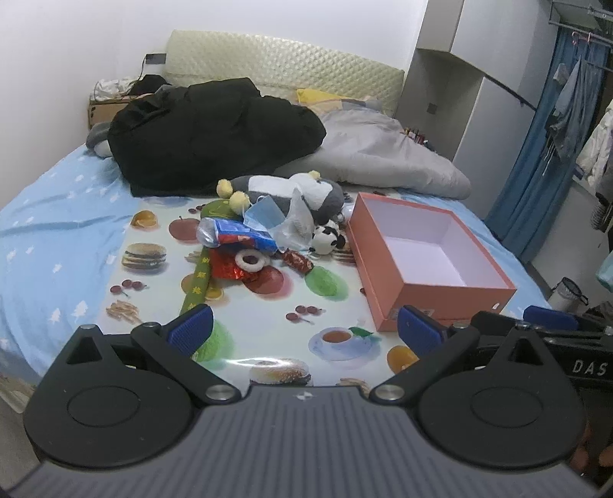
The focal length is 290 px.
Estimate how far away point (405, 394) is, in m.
0.06
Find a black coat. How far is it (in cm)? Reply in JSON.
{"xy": [175, 140], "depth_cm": 68.7}
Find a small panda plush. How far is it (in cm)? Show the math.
Pixel: (326, 237)
Edge pixels: (310, 246), (339, 233)
Apparent size = sqrt((339 - 310)^2 + (246 - 233)^2) = 32 px
Actual size ≈ 7.2 cm
Depth = focal length * actual size / apparent size = 290 * 7.2 / 32 = 65.2 cm
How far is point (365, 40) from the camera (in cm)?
180.1
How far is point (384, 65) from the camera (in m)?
1.86
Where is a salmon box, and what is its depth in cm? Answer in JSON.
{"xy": [416, 254], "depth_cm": 74.2}
